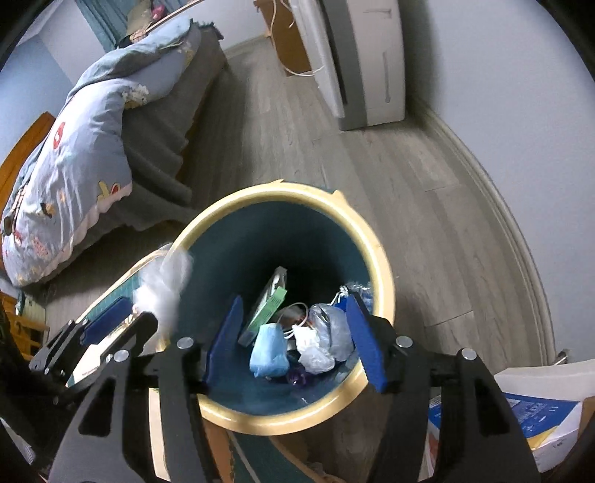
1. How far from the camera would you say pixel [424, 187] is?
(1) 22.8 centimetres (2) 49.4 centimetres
2
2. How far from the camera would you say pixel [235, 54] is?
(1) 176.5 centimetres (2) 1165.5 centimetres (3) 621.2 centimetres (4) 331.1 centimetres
1
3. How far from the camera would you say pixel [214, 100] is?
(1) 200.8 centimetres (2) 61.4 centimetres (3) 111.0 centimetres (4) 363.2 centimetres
3
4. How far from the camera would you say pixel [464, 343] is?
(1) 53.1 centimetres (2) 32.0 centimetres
2
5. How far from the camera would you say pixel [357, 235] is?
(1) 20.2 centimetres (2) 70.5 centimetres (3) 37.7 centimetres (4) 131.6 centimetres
1
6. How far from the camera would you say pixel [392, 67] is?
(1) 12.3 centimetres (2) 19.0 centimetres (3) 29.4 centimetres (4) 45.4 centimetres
4
